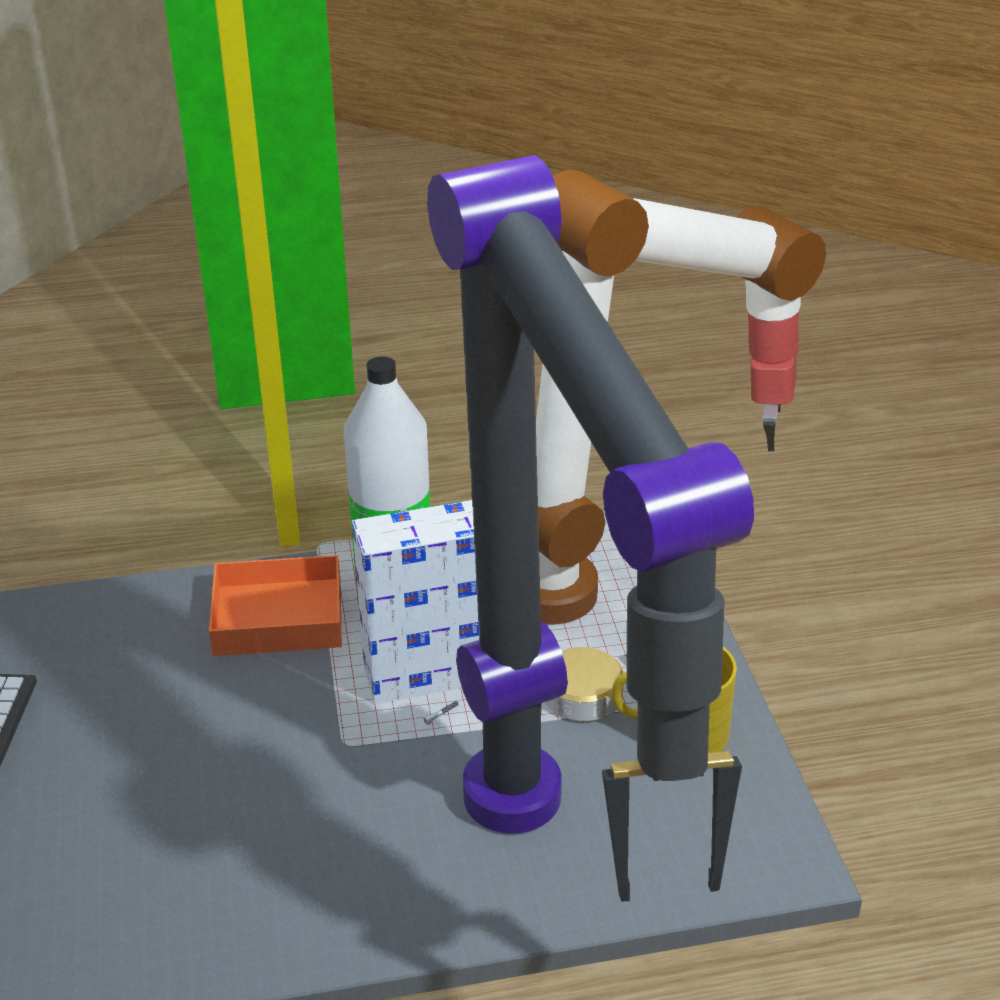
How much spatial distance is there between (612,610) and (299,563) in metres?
0.362

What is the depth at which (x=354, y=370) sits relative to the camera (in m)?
3.887

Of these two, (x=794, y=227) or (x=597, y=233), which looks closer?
(x=597, y=233)

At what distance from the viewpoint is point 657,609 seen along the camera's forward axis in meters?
1.098

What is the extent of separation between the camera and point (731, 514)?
1069mm

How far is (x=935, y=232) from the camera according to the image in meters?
4.333

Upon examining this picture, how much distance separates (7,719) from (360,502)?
0.428 m

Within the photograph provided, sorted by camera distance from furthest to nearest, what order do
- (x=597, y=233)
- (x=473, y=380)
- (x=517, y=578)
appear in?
(x=597, y=233), (x=517, y=578), (x=473, y=380)

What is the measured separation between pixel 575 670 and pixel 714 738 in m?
0.165

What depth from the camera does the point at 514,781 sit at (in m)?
1.483

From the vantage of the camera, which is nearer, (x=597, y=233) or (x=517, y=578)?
(x=517, y=578)

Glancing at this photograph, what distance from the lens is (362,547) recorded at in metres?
1.536

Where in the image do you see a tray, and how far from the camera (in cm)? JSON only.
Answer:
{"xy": [276, 605], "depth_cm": 177.4}

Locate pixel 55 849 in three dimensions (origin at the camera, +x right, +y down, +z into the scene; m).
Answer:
(-0.425, 0.334, 1.491)

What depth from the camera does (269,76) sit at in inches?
129.75

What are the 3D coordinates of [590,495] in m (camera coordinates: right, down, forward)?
(0.200, -0.010, 3.450)

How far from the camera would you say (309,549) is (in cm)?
330.3

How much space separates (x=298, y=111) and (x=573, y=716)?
2.097 metres
